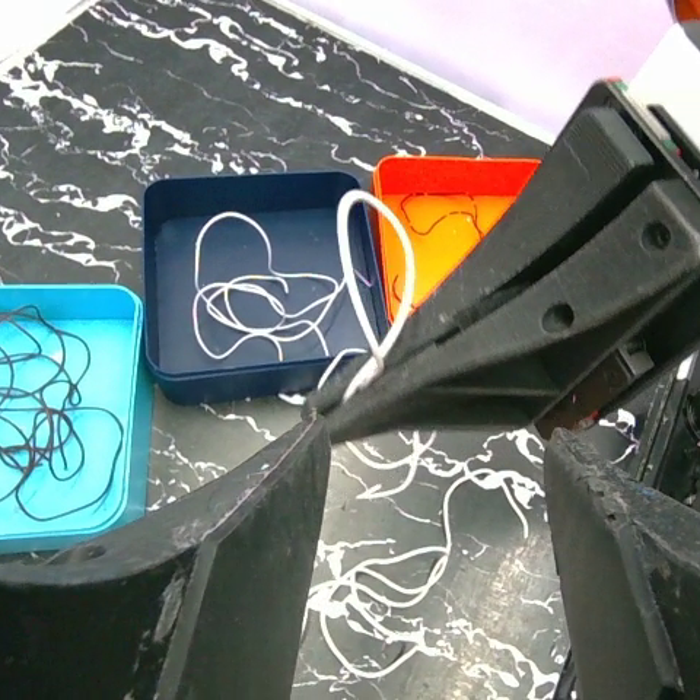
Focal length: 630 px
Question: The teal bin seen at 134,436 right of the gripper?
Answer: no

Question: Along the gripper's pointing direction, would the teal bin seen at 134,436 lie beyond a 0.26 meters advance?
Answer: no

